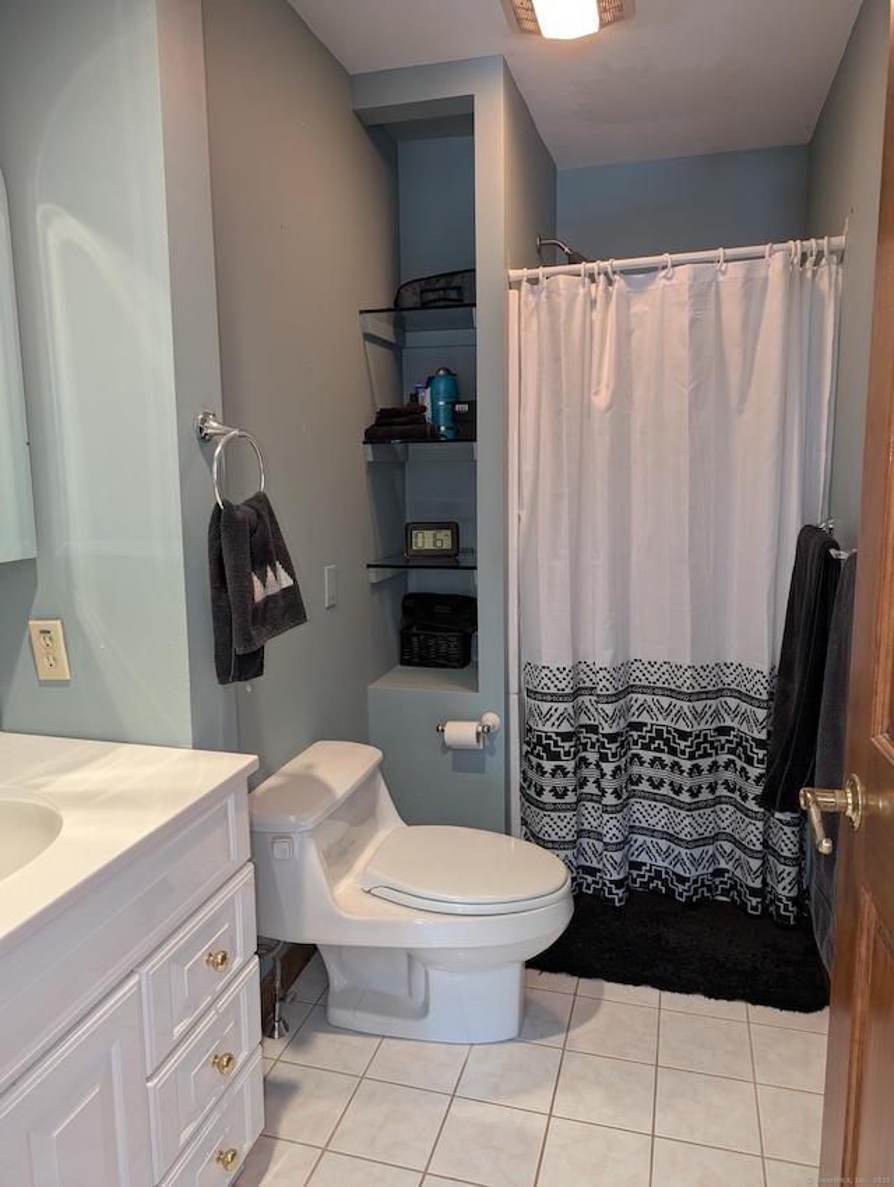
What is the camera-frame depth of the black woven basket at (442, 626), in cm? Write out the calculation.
Edges: (399, 631), (477, 631)
Actual size across the line of sight ~ 26.7 cm
Size in the image = 477 - 399 = 78 px
Focal length ~ 820 px
Depth = focal length * actual size / size in the image = 820 * 26.7 / 78 = 280.7 cm
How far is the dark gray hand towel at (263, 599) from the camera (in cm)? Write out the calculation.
Edges: (249, 497), (260, 676)
Actual size across the line of sight ~ 35.1 cm
Size in the image = sqrt((260 - 249)**2 + (676 - 497)**2) = 179 px
Depth = focal length * actual size / size in the image = 820 * 35.1 / 179 = 160.8 cm
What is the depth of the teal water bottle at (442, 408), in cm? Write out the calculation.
Edges: (444, 367), (444, 438)
Actual size across the line of sight ~ 22.2 cm
Size in the image = 438 - 367 = 71 px
Depth = focal length * actual size / size in the image = 820 * 22.2 / 71 = 256.4 cm
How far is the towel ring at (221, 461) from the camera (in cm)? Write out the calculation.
Edges: (222, 437), (222, 508)
Actual size across the line of sight ~ 13.5 cm
Size in the image = 508 - 437 = 71 px
Depth = focal length * actual size / size in the image = 820 * 13.5 / 71 = 155.9 cm
